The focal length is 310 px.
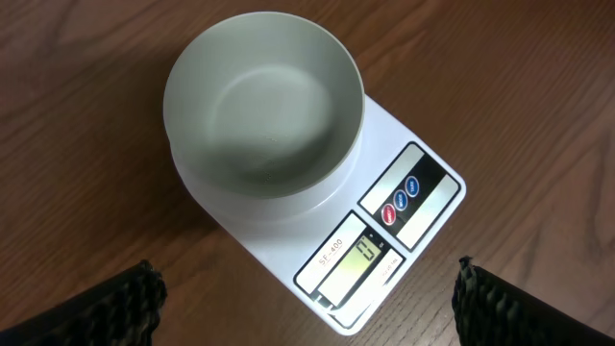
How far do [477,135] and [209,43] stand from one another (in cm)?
22.8

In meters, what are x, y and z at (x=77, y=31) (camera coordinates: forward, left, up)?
(0.289, 0.217, 0.133)

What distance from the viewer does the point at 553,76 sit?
0.28 metres

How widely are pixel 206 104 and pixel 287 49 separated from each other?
0.230 feet

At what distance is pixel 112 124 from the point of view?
26.9 centimetres

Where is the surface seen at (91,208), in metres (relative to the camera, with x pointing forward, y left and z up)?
(0.254, 0.179, -0.029)

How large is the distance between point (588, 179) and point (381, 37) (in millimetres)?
218

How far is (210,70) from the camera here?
0.701 ft

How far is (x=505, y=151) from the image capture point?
0.27 m

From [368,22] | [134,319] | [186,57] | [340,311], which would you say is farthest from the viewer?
[368,22]

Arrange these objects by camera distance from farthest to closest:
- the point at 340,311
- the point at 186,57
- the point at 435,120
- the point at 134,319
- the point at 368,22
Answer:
the point at 368,22, the point at 435,120, the point at 340,311, the point at 186,57, the point at 134,319

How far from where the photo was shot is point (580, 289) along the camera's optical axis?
9.63 inches

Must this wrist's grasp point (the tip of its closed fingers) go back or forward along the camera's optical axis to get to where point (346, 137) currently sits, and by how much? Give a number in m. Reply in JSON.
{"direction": "forward", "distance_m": 0.102}

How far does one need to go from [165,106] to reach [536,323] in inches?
7.44

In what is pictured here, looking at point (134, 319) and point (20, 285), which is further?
point (20, 285)

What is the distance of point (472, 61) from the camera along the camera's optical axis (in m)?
0.29

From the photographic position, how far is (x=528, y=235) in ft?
0.83

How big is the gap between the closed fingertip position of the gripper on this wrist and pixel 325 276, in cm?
13.8

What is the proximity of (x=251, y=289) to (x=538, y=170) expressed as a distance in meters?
0.26

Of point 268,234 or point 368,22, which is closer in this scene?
point 268,234

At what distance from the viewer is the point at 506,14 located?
11.73 inches

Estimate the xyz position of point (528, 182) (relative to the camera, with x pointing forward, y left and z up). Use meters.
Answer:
(0.263, -0.187, -0.008)

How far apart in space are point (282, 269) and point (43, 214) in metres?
0.20

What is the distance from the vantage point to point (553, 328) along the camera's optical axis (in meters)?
0.06

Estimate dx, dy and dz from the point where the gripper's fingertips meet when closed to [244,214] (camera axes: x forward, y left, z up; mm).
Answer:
(111, 42, 6)

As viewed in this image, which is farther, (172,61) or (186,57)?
(172,61)

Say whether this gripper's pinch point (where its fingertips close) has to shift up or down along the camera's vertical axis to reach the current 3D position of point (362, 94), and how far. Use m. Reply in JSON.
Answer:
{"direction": "up", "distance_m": 0.080}
